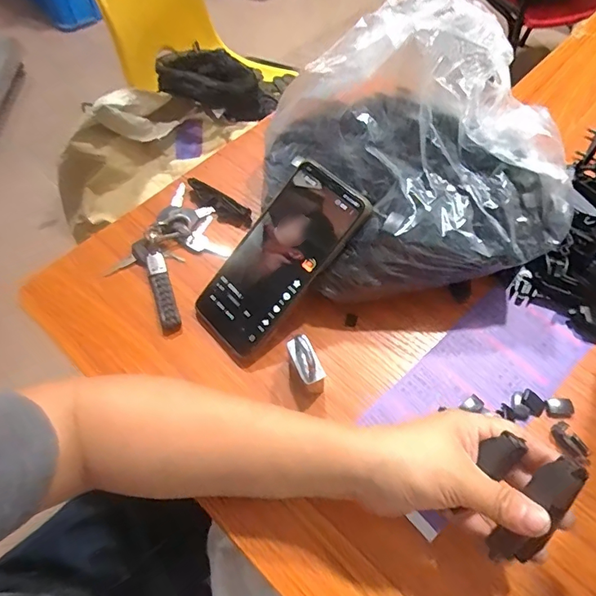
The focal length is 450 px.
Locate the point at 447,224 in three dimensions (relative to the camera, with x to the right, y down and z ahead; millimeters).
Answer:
(118, -58, 352)

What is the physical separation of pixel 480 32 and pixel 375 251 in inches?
7.52

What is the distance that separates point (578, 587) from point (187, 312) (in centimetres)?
35.8

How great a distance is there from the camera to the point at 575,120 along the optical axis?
21.03 inches

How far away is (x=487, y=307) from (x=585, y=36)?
0.497 meters

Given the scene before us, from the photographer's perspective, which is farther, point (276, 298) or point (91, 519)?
point (91, 519)

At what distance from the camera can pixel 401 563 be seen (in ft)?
1.029

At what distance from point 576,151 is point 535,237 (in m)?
0.217

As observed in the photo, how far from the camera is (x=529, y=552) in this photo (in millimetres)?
256

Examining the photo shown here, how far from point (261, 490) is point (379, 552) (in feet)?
0.323

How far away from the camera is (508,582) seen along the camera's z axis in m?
0.302

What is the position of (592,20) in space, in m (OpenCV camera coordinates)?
(0.433, -0.407, 0.646)

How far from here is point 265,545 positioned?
0.322m

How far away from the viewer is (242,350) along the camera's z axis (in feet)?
1.261

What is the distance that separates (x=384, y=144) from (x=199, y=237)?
20.8 centimetres

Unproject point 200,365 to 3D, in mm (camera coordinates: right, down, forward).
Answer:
(-85, 59, 396)

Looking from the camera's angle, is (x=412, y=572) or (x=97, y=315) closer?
(x=412, y=572)

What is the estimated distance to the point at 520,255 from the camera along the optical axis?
359 millimetres

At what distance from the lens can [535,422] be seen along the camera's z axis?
13.93 inches

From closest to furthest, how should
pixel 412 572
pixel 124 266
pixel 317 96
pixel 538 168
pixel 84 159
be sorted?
pixel 412 572 < pixel 538 168 < pixel 317 96 < pixel 124 266 < pixel 84 159

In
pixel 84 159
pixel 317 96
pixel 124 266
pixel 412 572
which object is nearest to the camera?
pixel 412 572

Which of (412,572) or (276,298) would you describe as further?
(276,298)

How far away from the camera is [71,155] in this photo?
30.33 inches
